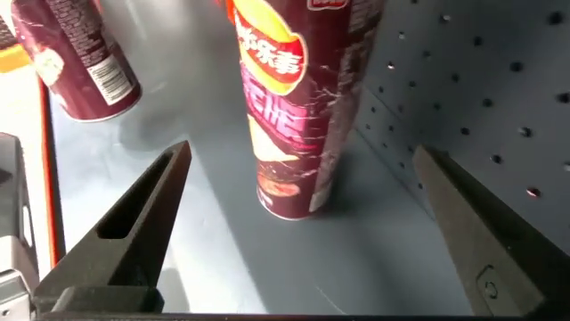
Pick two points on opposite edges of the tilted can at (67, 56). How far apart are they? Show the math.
Physical span: about 6.0 cm
Edge pixels: (38, 73), (108, 33)
Span in pixels = sqrt((108 - 38)^2 + (73 - 33)^2) = 81 px
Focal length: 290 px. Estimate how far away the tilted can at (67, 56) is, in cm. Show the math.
Depth = focal length * physical span / span in pixels = 290 * 6.0 / 81 = 21.5 cm
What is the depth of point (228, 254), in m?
0.24
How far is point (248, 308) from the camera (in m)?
0.22
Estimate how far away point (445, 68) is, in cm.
18.2
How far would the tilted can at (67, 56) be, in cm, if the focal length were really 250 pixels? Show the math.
Depth = focal length * physical span / span in pixels = 250 * 6.0 / 81 = 18.5 cm
